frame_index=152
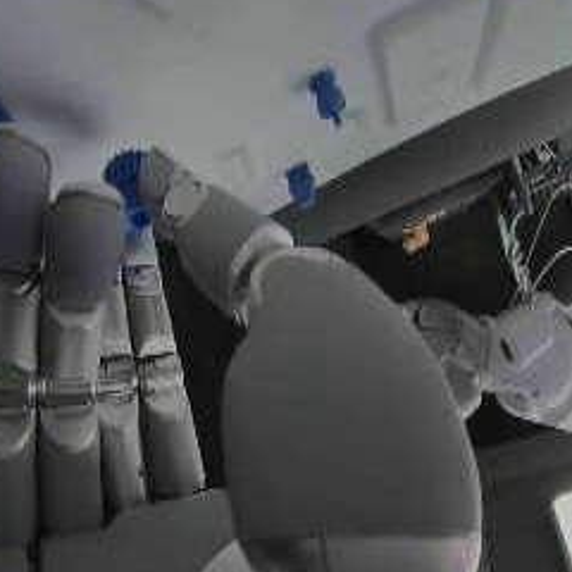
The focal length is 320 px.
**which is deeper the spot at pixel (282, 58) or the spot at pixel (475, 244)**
the spot at pixel (475, 244)

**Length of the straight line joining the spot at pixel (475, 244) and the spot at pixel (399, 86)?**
about 2.804 m

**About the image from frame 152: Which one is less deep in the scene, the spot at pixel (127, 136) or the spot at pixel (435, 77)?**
the spot at pixel (127, 136)

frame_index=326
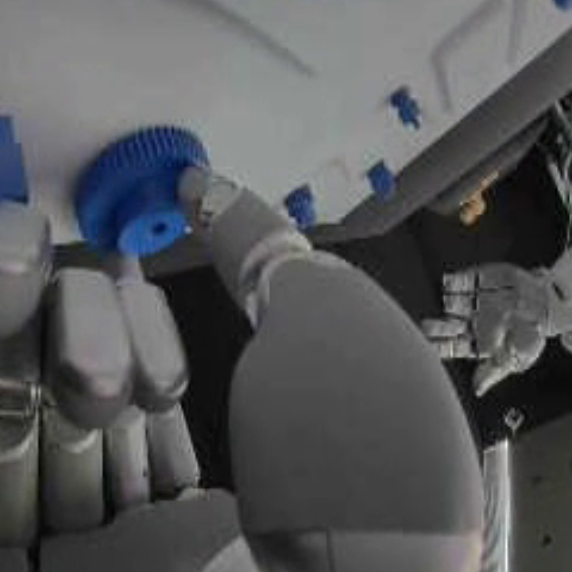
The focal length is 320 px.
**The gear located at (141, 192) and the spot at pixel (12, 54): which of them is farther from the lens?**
the gear located at (141, 192)

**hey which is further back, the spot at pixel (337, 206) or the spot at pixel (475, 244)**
the spot at pixel (475, 244)

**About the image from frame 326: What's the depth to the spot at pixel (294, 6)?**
about 0.088 m

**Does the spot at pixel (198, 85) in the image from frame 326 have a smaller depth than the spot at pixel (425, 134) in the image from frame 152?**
yes

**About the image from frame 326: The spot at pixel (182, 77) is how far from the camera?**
about 0.098 m

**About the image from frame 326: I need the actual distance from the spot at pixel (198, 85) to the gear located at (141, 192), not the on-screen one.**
about 0.038 m

